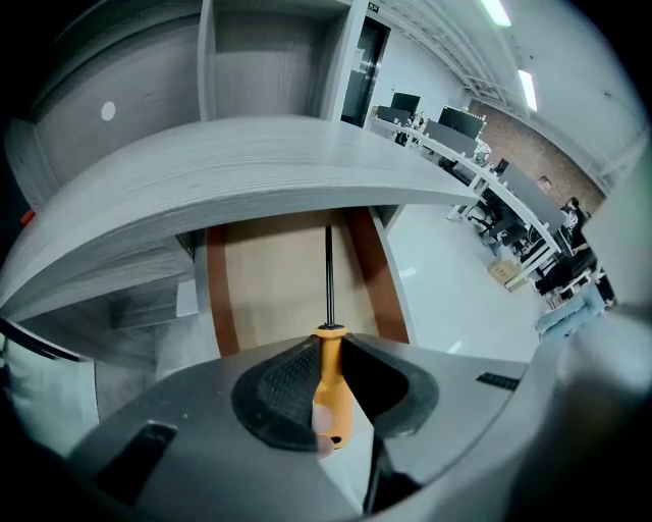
Quick sanity check: the open drawer near [218, 307] more than 0.07 m out from the camera?
[A] Yes
[B] No
[A]
Is pixel [251, 159] nearer the camera than pixel [427, 175] is?
[A] Yes
[B] No
[A]
How far is pixel [331, 302] beyond pixel [303, 345] as seen from the camera?
[A] 0.013 m
[B] 0.003 m
[C] 0.007 m
[D] 0.027 m
[D]
Which of the screwdriver near [330, 393] or pixel [408, 133] is the shorter distance from the camera?
[A] pixel [408, 133]
[B] the screwdriver near [330, 393]
[B]
